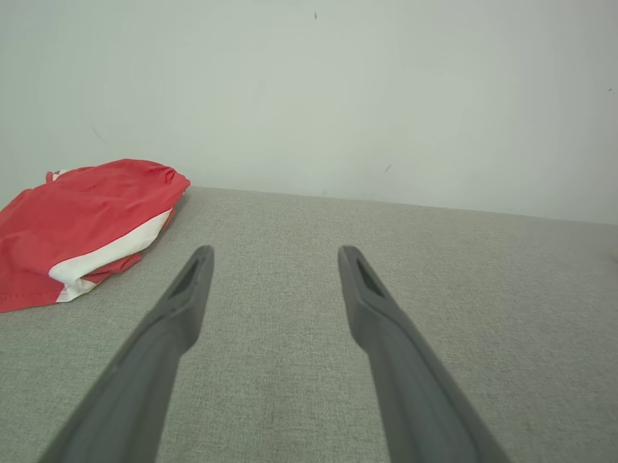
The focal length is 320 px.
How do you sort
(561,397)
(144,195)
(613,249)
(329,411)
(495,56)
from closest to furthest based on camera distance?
(329,411), (561,397), (144,195), (613,249), (495,56)

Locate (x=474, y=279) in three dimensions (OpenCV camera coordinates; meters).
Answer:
(0.160, 0.047, 0.330)

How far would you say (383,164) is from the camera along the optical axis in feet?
2.059

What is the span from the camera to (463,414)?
59 millimetres

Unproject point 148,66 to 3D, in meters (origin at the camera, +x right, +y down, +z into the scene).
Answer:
(-0.270, -0.279, 0.494)

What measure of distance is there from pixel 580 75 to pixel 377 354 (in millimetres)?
738

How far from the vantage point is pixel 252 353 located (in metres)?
0.226

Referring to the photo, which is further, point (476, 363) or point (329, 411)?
point (476, 363)

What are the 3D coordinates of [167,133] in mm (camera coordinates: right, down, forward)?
(-261, -182, 554)

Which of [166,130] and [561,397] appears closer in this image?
[561,397]

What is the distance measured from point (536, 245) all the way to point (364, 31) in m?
0.397

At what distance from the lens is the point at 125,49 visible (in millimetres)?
476

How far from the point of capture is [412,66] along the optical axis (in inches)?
21.26

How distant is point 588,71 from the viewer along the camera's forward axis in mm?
572

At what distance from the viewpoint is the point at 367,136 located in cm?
59.5

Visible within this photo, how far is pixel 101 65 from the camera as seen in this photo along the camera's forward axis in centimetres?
48.3

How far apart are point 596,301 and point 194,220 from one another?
0.421 m

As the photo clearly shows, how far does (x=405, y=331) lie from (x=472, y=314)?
9.81 inches

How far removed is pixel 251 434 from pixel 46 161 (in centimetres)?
65.9

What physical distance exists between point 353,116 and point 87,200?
44.8 cm

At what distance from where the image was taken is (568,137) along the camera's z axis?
633 millimetres

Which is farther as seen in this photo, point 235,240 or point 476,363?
point 235,240

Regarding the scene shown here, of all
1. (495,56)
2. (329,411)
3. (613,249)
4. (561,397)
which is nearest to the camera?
(329,411)
